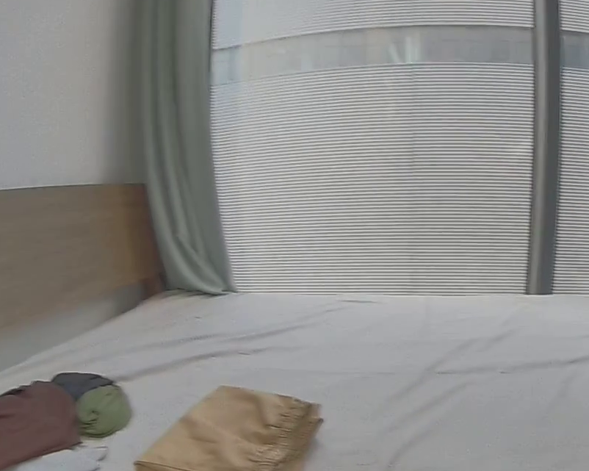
The difference in camera distance, pixel (335, 21) minus pixel (550, 422), is four feet.
Pixel (400, 98) lies at roughly five feet from the camera.
From the viewpoint of this photo, pixel (422, 268) is five feet away.
Depth comparison of pixel (393, 48) and pixel (152, 233): the farther is pixel (152, 233).
The 3D distance between pixel (152, 233) and pixel (550, 422) comes to five feet.
Pixel (172, 248) has a depth from the camera of five feet.
